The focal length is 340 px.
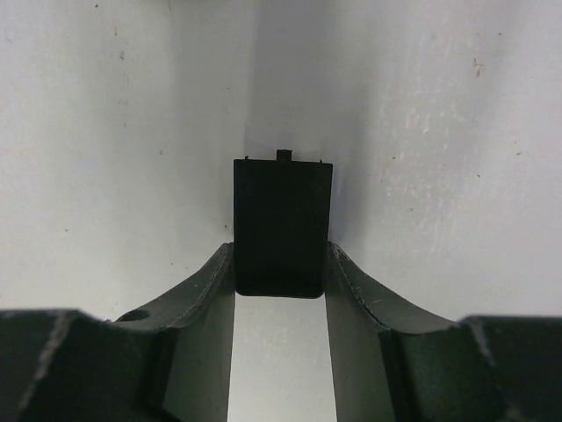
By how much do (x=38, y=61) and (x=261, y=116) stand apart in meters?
0.10

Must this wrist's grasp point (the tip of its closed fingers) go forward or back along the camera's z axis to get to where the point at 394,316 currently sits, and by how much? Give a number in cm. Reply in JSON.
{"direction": "back", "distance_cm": 7.6}

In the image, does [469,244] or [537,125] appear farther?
[469,244]

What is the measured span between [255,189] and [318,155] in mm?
29

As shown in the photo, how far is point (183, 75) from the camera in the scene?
13.6cm

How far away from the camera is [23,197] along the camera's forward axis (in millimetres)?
169

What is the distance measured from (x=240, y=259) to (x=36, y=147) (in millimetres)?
110

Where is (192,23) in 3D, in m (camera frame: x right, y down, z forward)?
(-0.035, -0.072, 0.129)

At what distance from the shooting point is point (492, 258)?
146 mm

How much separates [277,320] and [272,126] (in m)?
0.10

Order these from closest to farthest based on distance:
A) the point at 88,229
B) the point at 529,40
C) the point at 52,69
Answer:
the point at 529,40 → the point at 52,69 → the point at 88,229

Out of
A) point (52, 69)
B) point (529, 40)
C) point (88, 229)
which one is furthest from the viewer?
point (88, 229)

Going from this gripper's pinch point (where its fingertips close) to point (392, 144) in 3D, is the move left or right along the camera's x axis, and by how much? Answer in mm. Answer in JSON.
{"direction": "right", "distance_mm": 43}

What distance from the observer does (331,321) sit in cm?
12.0

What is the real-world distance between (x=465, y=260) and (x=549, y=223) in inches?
1.35

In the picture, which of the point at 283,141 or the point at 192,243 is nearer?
the point at 283,141

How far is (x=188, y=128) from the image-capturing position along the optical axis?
14.4cm

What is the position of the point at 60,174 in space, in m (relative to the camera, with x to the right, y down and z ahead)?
(-0.106, -0.018, 0.161)

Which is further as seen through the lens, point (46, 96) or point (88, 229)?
point (88, 229)

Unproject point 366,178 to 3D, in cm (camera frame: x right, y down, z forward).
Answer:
(3.3, -1.4, 14.1)

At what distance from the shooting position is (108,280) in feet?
0.59

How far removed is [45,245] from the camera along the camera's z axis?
0.583 ft

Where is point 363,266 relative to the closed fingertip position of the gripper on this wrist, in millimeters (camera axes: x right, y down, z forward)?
(37, 7, 7)

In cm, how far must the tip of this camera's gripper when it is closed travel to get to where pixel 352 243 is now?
3.1

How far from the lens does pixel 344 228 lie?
150 millimetres

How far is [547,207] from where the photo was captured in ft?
0.44
